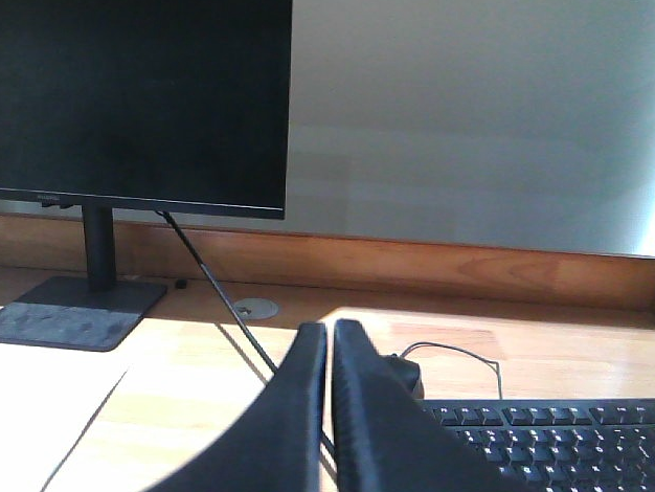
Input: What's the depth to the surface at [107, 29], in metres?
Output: about 0.538 metres
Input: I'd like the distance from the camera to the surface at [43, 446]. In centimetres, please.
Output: about 44.1 centimetres
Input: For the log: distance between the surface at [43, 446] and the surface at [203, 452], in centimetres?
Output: about 45.4 centimetres
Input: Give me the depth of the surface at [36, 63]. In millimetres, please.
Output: about 553 millimetres
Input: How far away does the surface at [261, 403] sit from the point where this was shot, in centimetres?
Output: about 8.3 centimetres
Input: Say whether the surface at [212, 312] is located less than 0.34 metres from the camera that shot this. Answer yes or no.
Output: no
